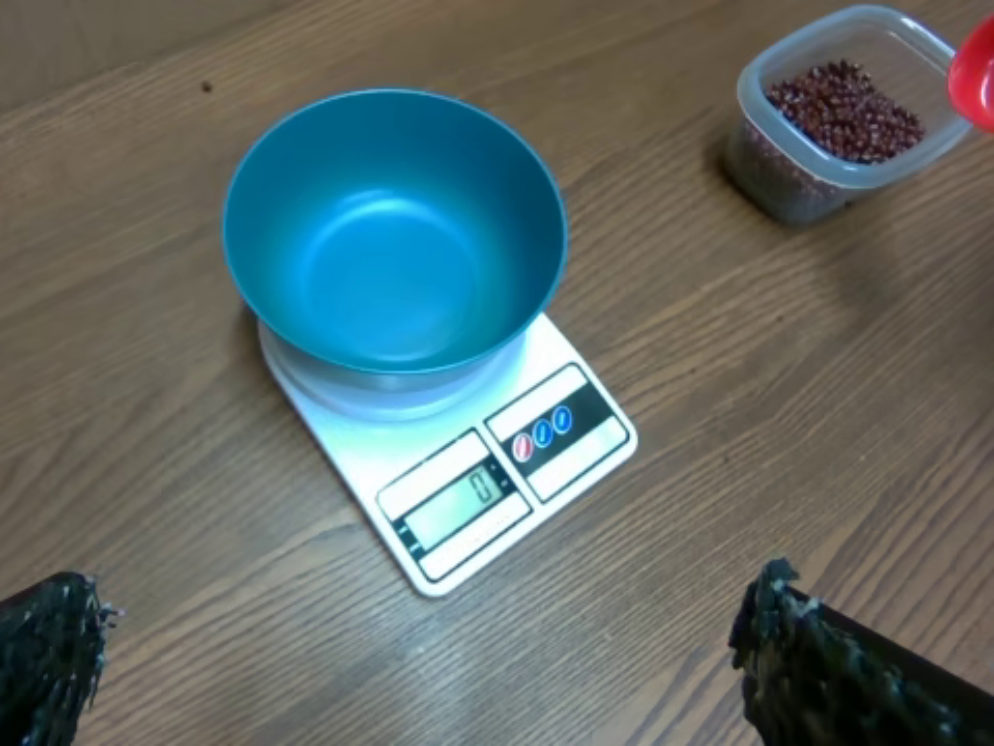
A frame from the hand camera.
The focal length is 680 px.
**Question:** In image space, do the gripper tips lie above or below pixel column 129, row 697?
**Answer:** above

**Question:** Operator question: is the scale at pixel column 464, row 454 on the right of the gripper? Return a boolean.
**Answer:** true

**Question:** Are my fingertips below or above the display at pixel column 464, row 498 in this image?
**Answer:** below

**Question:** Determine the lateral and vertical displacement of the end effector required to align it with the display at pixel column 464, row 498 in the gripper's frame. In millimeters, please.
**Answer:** right 18 mm, then down 143 mm

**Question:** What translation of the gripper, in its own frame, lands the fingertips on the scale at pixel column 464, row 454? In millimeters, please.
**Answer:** right 19 mm, then down 127 mm, then forward 236 mm

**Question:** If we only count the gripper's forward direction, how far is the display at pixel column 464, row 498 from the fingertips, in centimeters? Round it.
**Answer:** 22 cm

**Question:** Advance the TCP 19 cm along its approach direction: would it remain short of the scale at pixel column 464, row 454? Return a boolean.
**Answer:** true

